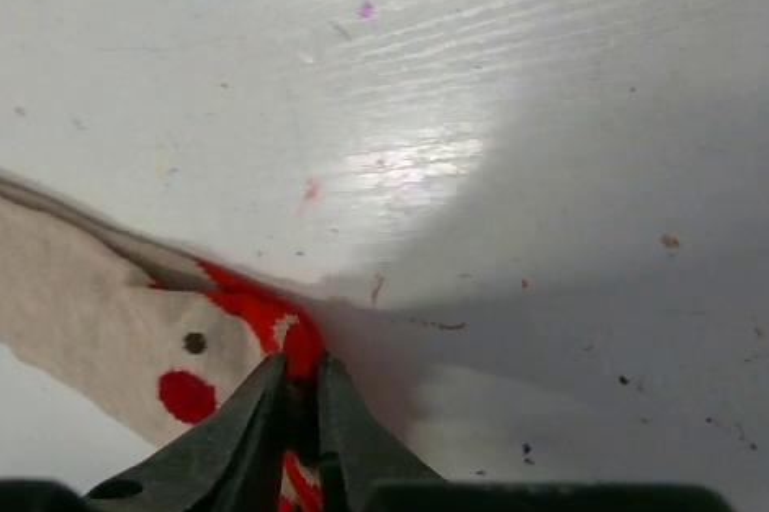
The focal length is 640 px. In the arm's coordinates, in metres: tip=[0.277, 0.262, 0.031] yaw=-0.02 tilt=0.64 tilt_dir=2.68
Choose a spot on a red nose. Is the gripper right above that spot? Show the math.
Red nose: pixel (187, 395)
Where the gripper would land: (345, 332)
Offset right in the picture ≈ -0.047 m
Offset up in the picture ≈ -0.035 m
Picture right, in the arm's axes = (cos(yaw), sin(yaw)) = (cos(-0.02), sin(-0.02)) = (1.000, -0.020)
Picture up, in the arm's axes = (-sin(yaw), cos(yaw)) = (0.020, 1.000)
Move = offset right · picture right + offset up · picture up = -0.047 · (1.000, -0.020) + (-0.035) · (0.020, 1.000) = (-0.048, -0.034) m
New position = tip + move = (0.277, 0.262) + (-0.048, -0.034) = (0.229, 0.228) m
Distance to move = √((-0.048)² + (-0.034)²) = 0.059 m
Lined up (within 0.02 m)? 0.059 ≥ 0.02, so no
